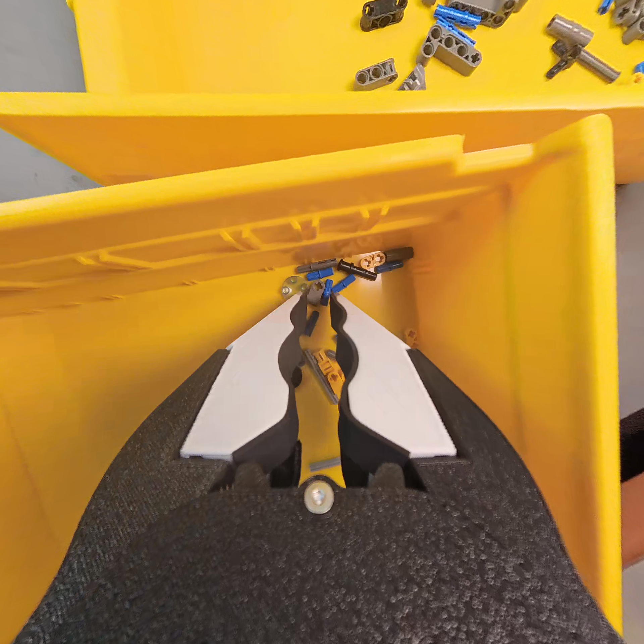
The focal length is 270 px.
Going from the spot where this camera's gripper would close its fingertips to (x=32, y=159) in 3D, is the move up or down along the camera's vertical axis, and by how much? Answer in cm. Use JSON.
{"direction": "up", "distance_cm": 7.6}

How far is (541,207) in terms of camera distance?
8.0 centimetres

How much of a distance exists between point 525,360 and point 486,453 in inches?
1.94

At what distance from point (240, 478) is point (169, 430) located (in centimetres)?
2.4

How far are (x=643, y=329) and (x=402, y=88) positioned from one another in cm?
21.8

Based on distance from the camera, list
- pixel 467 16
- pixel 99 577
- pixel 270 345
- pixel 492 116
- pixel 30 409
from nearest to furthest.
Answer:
pixel 99 577 < pixel 492 116 < pixel 270 345 < pixel 467 16 < pixel 30 409

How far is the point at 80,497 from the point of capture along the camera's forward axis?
0.174m

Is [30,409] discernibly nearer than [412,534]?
No

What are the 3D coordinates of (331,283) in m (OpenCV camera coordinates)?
(0.006, -0.023, 0.161)

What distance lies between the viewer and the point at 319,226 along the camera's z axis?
0.099 meters

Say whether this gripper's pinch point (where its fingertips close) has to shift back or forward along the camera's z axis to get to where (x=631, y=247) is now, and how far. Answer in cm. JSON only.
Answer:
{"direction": "forward", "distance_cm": 1.9}

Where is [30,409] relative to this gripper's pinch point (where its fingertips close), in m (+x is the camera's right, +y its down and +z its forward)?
(-0.179, 0.068, 0.013)

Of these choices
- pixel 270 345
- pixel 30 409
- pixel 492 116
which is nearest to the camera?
pixel 492 116

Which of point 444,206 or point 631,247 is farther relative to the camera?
point 631,247

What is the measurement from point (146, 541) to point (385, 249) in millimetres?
154

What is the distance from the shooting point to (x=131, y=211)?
0.211 ft

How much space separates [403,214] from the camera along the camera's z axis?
103 millimetres

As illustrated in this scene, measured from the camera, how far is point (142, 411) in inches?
6.67

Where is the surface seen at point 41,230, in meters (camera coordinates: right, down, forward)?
(-0.068, -0.022, 0.065)

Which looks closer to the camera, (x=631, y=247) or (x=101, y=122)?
(x=101, y=122)

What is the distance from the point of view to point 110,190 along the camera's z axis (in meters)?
0.061

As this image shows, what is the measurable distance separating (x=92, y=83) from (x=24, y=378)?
16.7 cm

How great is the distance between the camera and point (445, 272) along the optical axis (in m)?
0.132

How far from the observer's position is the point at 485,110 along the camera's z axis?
6.3cm

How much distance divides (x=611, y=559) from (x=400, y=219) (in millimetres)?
129

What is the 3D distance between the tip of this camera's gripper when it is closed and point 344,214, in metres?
0.066

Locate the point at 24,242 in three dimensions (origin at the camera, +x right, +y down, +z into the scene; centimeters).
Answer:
(-7.8, -2.1, 7.0)
